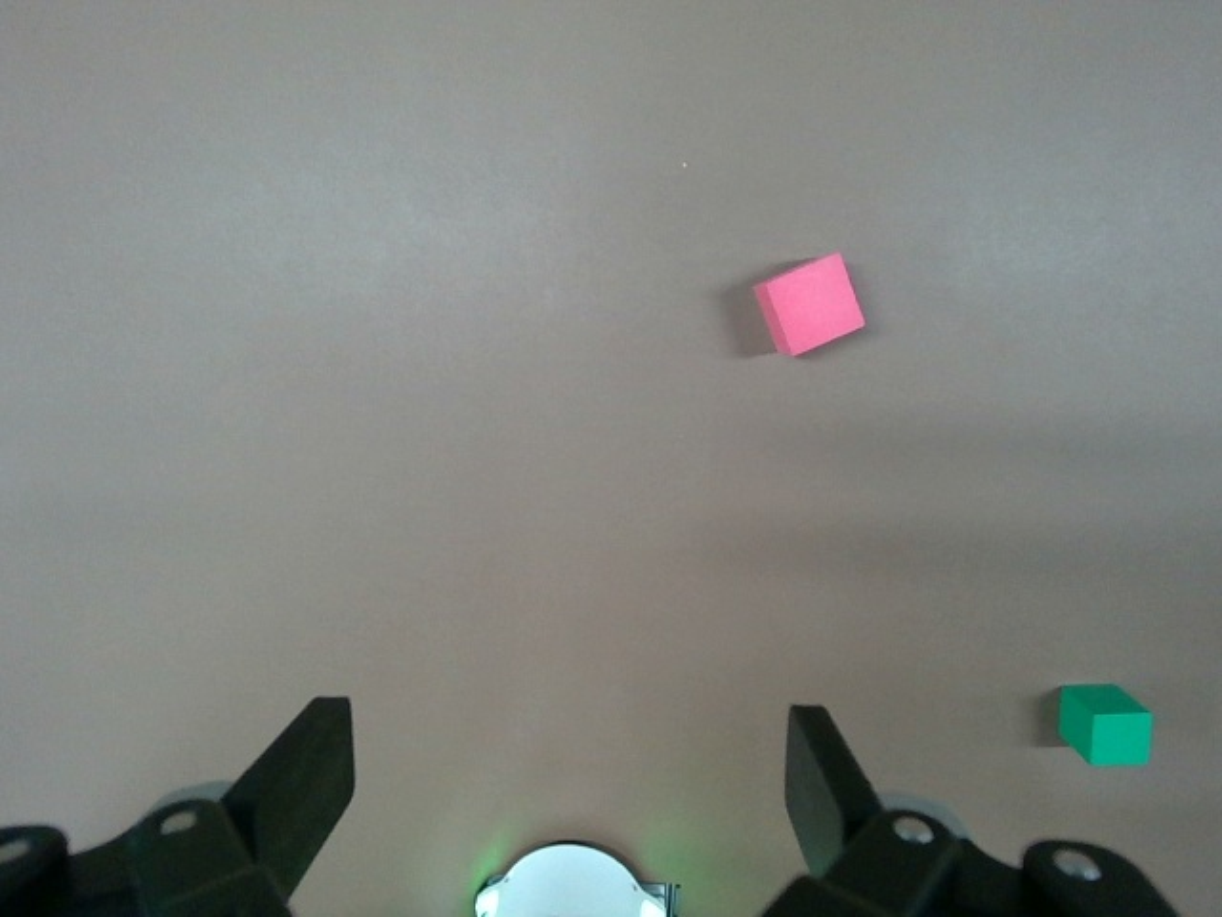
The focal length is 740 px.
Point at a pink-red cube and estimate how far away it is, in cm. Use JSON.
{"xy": [808, 304], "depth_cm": 55.9}
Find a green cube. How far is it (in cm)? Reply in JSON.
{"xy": [1104, 725], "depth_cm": 63.3}
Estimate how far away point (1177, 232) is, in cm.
59.2
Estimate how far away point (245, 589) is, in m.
0.681
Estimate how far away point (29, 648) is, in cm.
69.9
